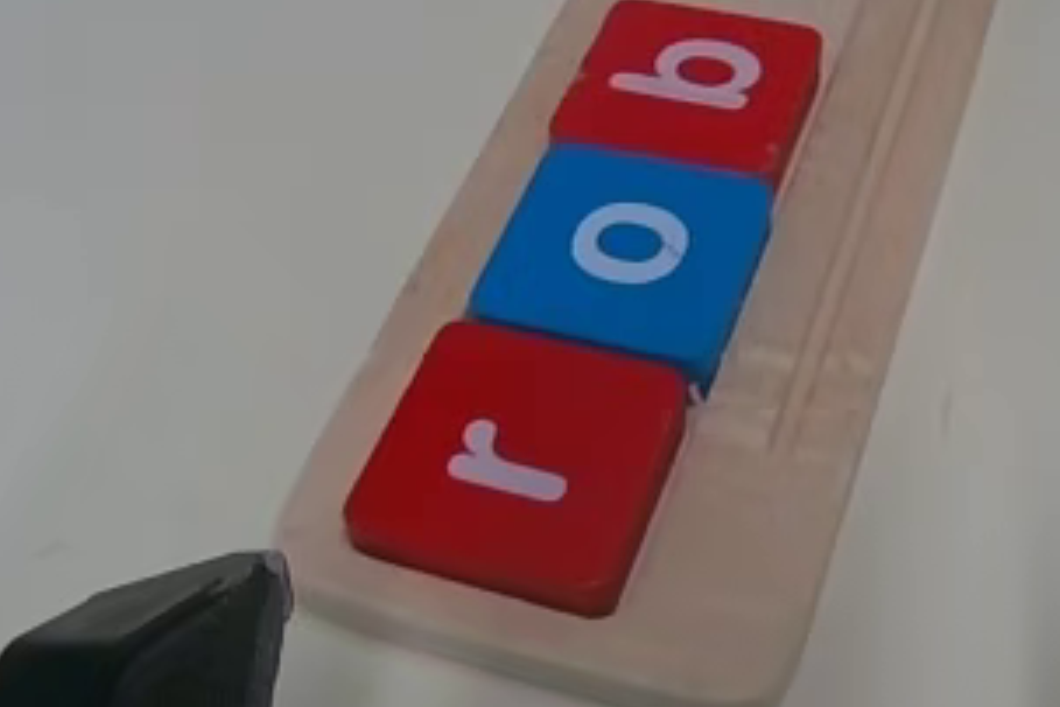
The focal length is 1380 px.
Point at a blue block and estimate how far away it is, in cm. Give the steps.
Location: (627, 253)
Opposite edges: (512, 215), (746, 289)
Size in the image = sqrt((746 - 512)^2 + (289 - 215)^2) = 245 px
True size ≈ 2.8 cm
Depth = focal length * true size / size in the image = 1380 * 2.8 / 245 = 15.8 cm
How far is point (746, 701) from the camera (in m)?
0.126
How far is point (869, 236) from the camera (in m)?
0.156
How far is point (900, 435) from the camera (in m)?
0.145
